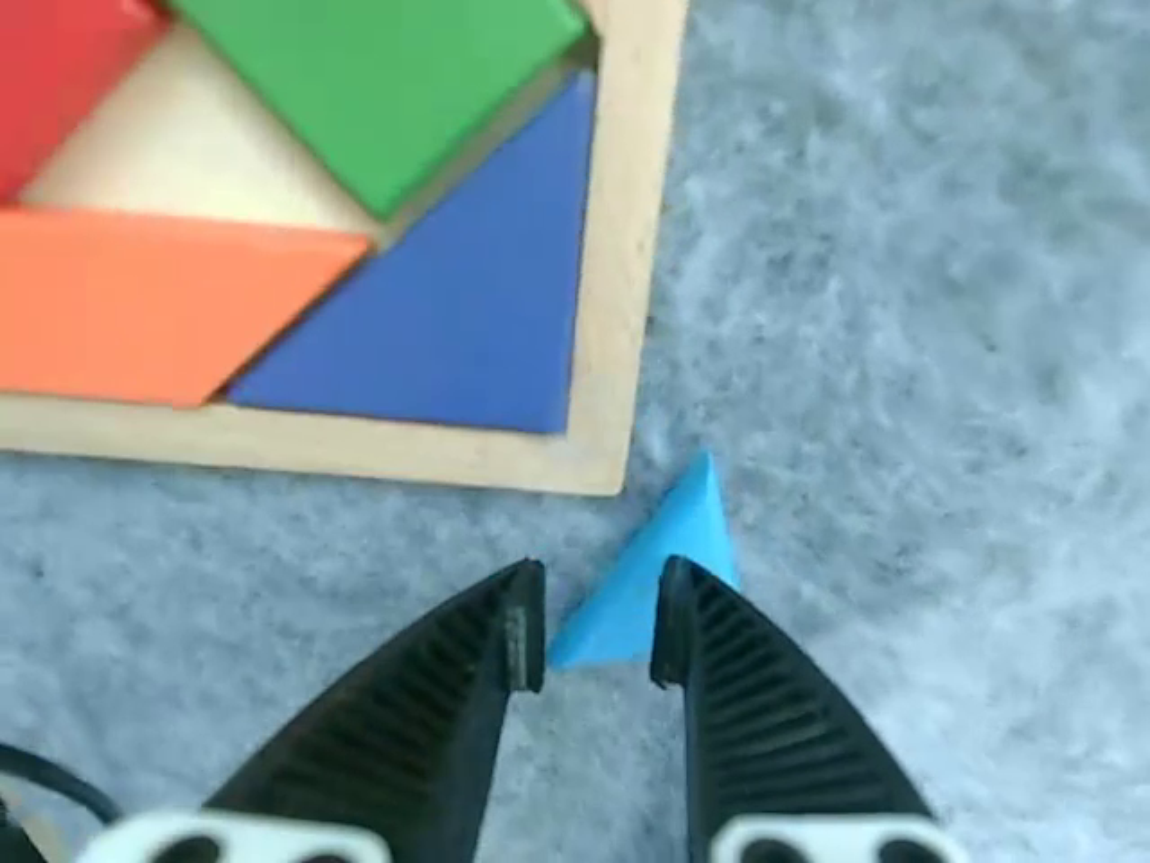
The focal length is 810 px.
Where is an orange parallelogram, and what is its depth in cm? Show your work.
Location: (126, 306)
Opposite edges: (171, 405), (186, 220)
Span in the image = sqrt((186 - 171)^2 + (405 - 220)^2) = 186 px
True span: about 2.6 cm
Depth = focal length * true span / span in the image = 810 * 2.6 / 186 = 11.3 cm
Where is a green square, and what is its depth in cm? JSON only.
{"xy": [385, 85], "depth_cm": 9.6}
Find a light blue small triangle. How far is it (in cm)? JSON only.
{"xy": [613, 624], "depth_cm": 12.9}
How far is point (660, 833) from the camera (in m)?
0.161
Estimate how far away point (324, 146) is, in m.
0.099
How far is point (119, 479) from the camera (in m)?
0.129
